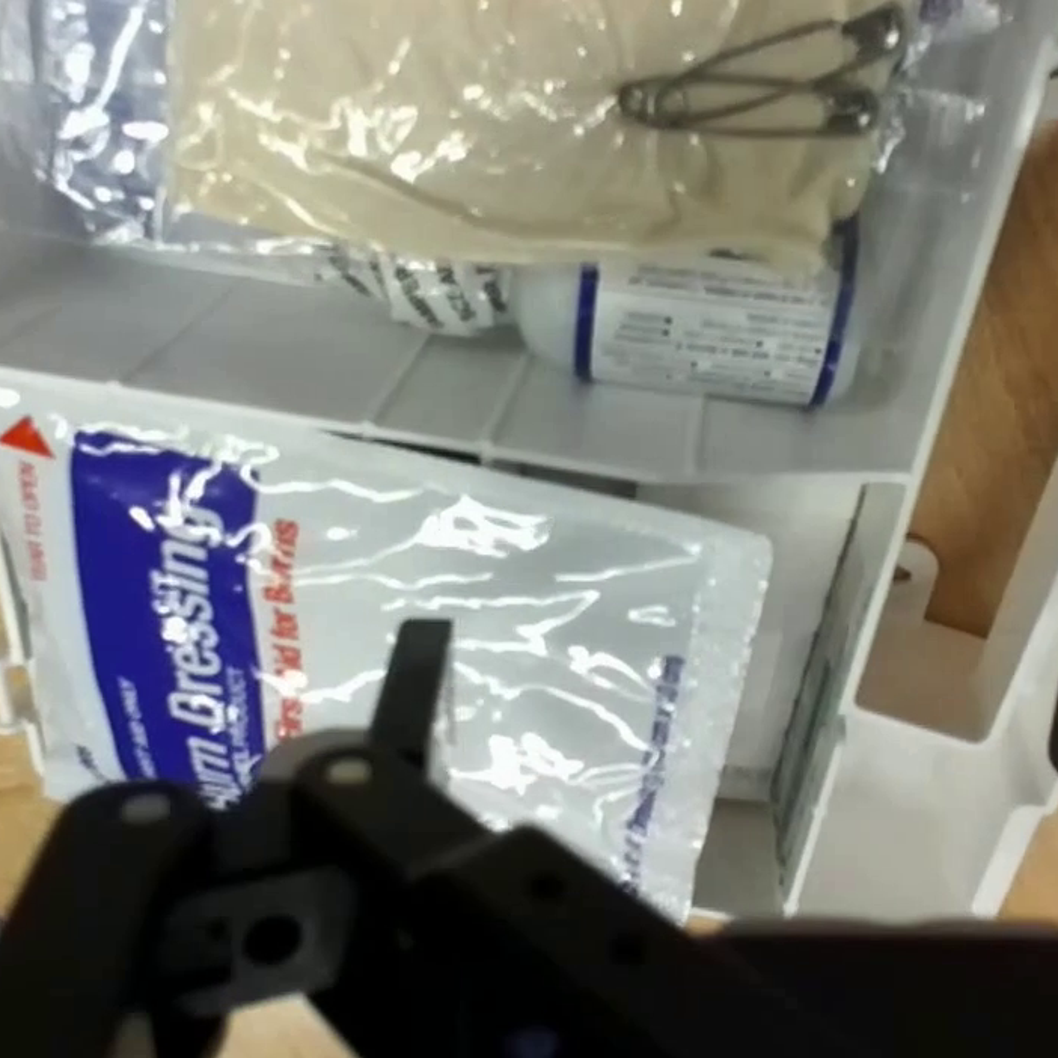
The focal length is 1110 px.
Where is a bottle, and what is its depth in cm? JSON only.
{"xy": [719, 326], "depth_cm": 16.7}
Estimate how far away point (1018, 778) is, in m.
0.240
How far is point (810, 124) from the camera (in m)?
0.154
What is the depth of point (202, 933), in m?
0.106
